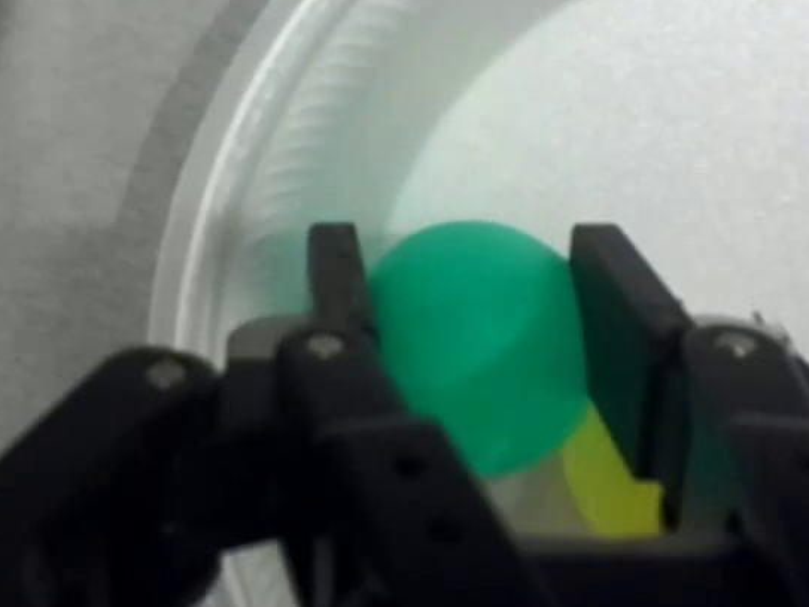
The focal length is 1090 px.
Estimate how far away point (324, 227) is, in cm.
16.2
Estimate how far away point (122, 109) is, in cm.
20.8
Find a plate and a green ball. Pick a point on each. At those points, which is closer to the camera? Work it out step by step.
Plate: at (760, 6), depth ~ 20.2 cm
Green ball: at (474, 297), depth ~ 16.8 cm
Comparison: 16.8 < 20.2
Closer: green ball
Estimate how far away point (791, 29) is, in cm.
20.2
